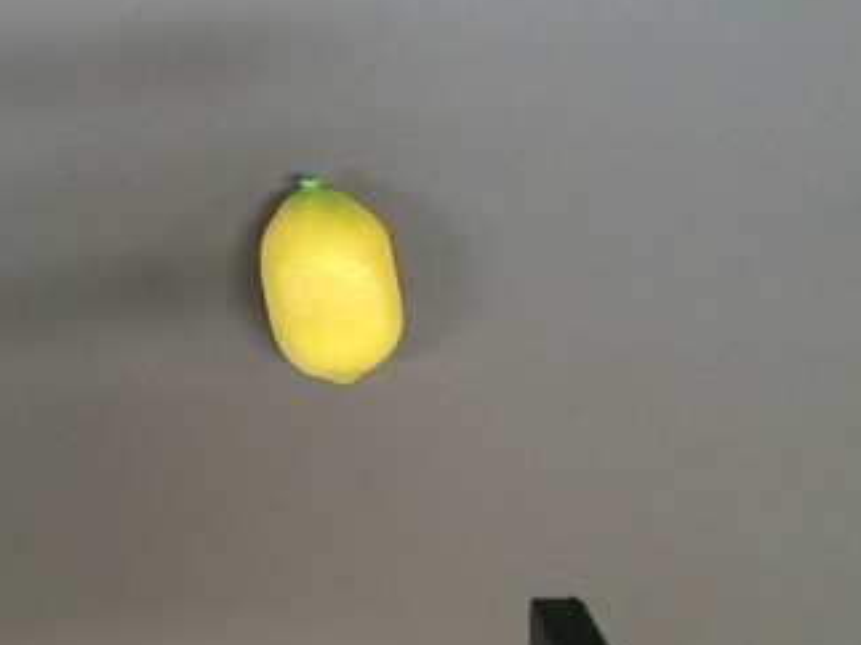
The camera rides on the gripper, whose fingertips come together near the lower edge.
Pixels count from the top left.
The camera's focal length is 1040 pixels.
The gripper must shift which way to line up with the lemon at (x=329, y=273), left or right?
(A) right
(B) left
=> (A)
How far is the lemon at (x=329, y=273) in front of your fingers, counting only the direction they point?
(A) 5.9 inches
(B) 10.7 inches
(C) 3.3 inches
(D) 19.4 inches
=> (B)
